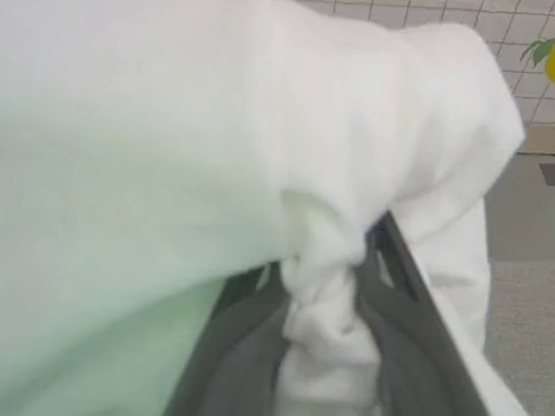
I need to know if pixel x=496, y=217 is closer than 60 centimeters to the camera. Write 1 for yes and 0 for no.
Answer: 0
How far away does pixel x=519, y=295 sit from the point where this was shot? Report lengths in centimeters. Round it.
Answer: 40
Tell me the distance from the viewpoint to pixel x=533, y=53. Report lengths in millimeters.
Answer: 792
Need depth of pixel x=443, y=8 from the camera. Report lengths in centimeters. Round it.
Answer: 73
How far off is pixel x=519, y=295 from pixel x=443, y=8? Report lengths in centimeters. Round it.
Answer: 47
